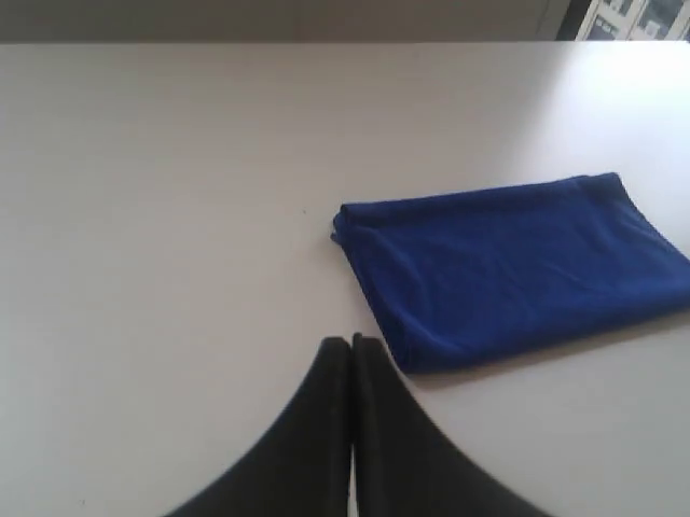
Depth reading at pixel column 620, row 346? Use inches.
About 15.5 in
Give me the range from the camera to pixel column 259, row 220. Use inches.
About 17.8 in
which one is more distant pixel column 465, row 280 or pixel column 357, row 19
Pixel column 357, row 19
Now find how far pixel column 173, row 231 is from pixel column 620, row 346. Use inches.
About 13.9 in
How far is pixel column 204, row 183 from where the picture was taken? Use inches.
About 18.9 in
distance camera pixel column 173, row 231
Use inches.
About 16.9 in
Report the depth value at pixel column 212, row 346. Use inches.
About 13.9 in
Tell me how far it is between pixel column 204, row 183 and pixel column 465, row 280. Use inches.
About 9.6 in
